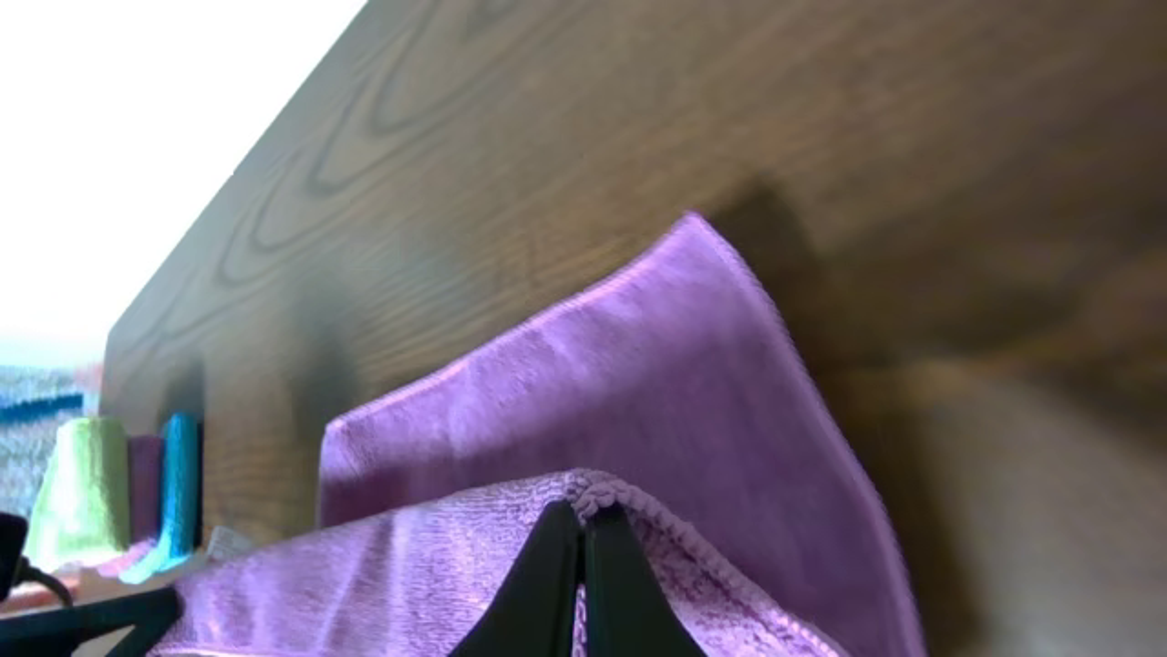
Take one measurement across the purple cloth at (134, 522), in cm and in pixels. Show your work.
Real span ≈ 12.1 cm
Edges: (122, 569), (157, 437)
Span in the image = sqrt((157 - 122)^2 + (569 - 437)^2) = 137 px
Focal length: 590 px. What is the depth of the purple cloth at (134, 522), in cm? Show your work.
Depth = focal length * real span / span in the image = 590 * 12.1 / 137 = 52.1 cm
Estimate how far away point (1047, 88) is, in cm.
13.8
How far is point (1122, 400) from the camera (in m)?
0.122
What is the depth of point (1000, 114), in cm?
14.4
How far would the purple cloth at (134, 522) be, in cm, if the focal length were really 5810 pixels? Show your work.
Depth = focal length * real span / span in the image = 5810 * 12.1 / 137 = 513.1 cm
